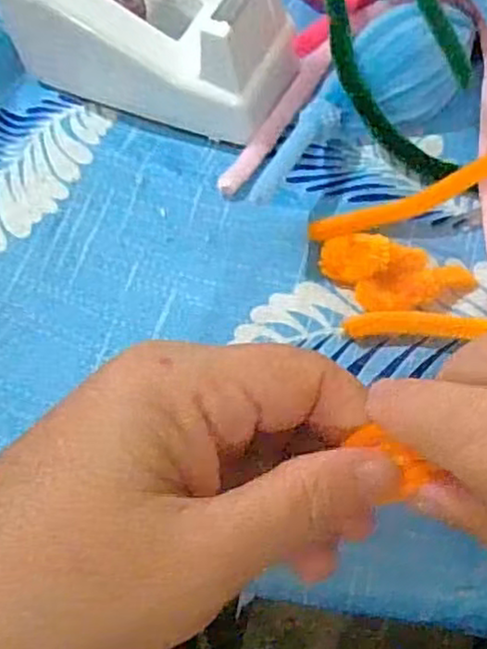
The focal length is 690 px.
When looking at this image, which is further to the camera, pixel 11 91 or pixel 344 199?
pixel 11 91

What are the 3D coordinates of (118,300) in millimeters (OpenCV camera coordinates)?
(-40, -7, 248)

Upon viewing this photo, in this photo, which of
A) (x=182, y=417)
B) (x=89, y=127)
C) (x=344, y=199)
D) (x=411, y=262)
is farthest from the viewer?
(x=89, y=127)

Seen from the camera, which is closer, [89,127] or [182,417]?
[182,417]

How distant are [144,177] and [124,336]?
62 millimetres

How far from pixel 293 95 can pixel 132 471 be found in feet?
0.584

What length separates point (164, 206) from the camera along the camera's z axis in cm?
26.1

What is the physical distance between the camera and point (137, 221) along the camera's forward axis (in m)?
0.261

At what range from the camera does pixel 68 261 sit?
25.7cm

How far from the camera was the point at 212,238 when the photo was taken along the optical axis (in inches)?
9.97

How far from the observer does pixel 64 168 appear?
27.2cm

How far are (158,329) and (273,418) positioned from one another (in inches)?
3.60

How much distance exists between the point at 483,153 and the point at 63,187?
0.496 feet

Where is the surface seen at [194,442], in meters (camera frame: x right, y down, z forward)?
(-0.010, 0.025, 0.148)

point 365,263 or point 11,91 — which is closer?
point 365,263

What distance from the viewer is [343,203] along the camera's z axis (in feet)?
0.817

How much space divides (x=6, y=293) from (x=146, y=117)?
3.30 inches

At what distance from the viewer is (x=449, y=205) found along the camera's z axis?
9.75 inches

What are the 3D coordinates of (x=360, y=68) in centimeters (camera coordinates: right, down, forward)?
(4.3, -9.0, 25.4)

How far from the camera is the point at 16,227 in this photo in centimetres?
26.5

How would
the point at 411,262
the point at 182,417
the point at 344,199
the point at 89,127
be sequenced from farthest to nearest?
1. the point at 89,127
2. the point at 344,199
3. the point at 411,262
4. the point at 182,417

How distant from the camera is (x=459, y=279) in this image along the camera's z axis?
231 millimetres

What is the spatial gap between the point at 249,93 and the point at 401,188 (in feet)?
0.205
